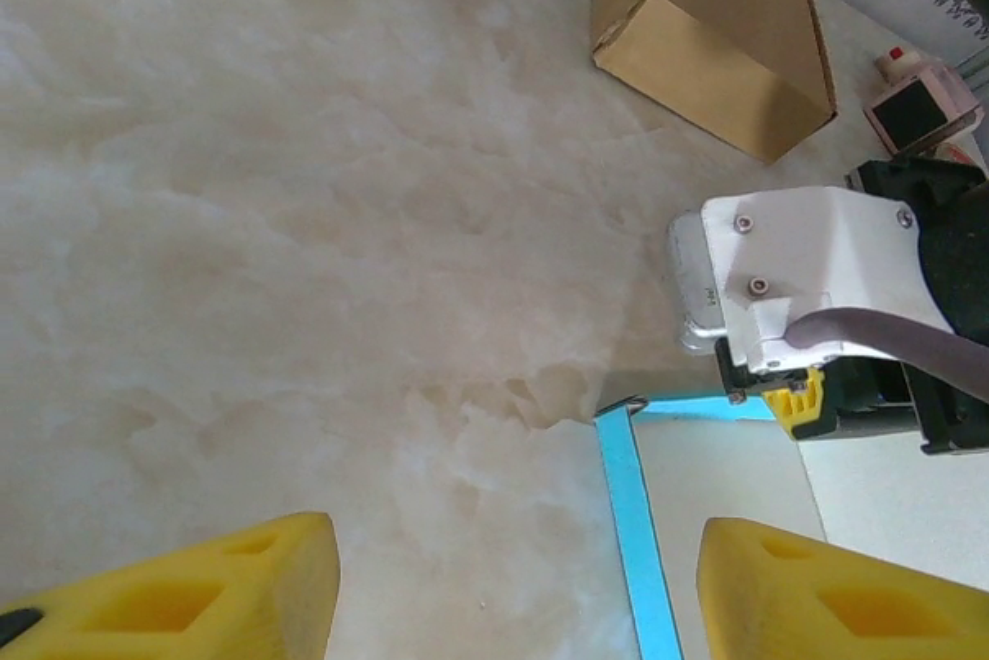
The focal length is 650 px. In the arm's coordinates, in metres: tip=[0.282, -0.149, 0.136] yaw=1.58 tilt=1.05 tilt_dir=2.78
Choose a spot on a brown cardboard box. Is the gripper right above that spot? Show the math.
Brown cardboard box: at (704, 25)
Spot straight below the gripper: (288, 597)
Error right in the picture: about 0.155 m
Error up in the picture: about 0.283 m
Picture right, in the arm's axes = (cos(yaw), sin(yaw)) = (cos(1.58), sin(1.58)) = (-0.009, 1.000)
Picture up, in the arm's axes = (-sin(yaw), cos(yaw)) = (-1.000, -0.009)
Move = error right * picture right + error up * picture up = 0.155 * (-0.009, 1.000) + 0.283 * (-1.000, -0.009) = (-0.284, 0.152) m
New position = tip + move = (0.282, -0.149) + (-0.284, 0.152) = (-0.002, 0.003) m
Length of the move = sqrt((-0.284)^2 + 0.152^2) = 0.322 m
Lined up (within 0.02 m)? 0.322 >= 0.02, so no
